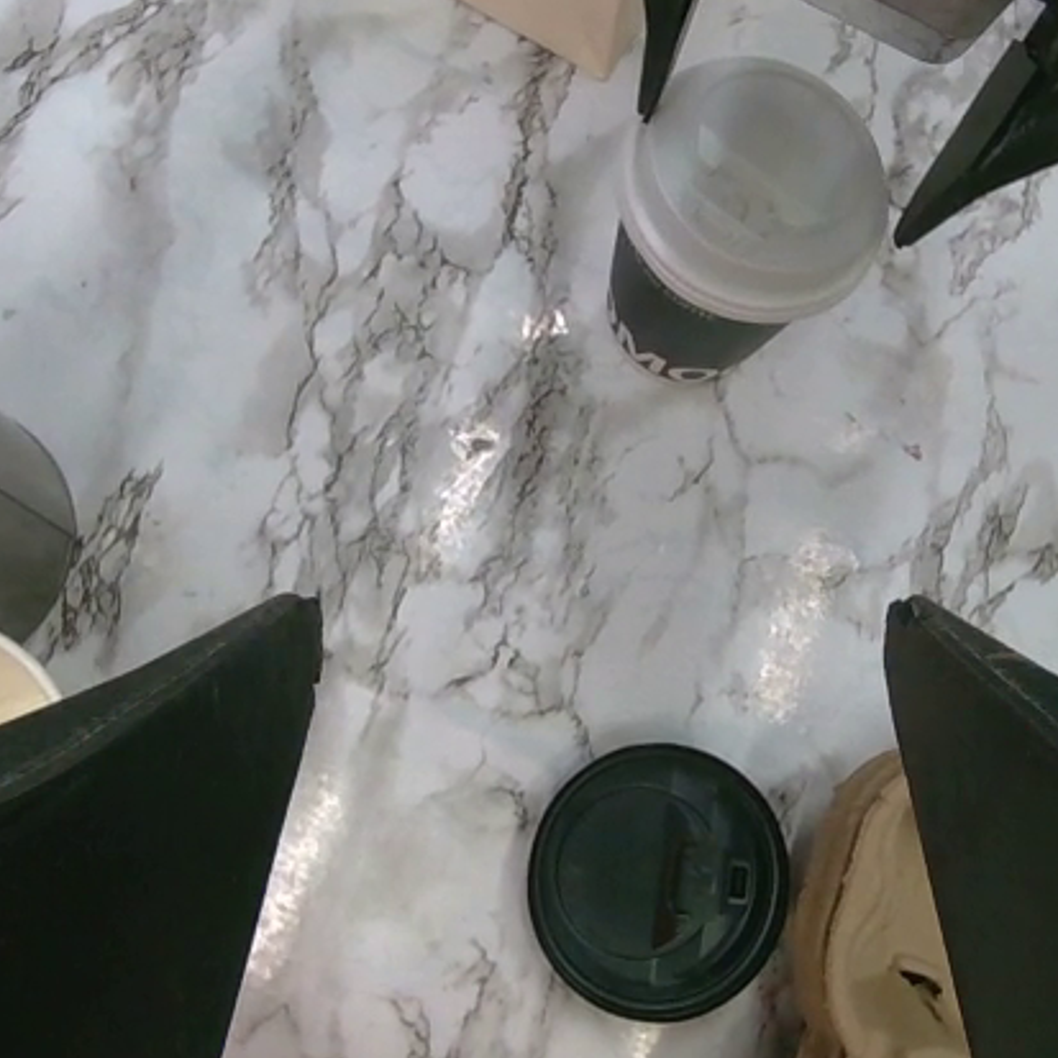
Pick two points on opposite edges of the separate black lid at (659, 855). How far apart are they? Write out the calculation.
Actual size ~ 9.3 cm
Edge pixels: (659, 744), (659, 1023)
Apparent size = 1023 - 744 = 279 px
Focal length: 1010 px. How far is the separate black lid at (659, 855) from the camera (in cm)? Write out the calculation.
Depth = focal length * actual size / apparent size = 1010 * 9.3 / 279 = 33.7 cm
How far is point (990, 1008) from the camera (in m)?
0.107
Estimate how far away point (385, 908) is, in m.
0.348
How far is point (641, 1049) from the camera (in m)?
0.353
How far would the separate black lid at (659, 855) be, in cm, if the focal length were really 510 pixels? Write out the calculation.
Depth = focal length * actual size / apparent size = 510 * 9.3 / 279 = 17.0 cm
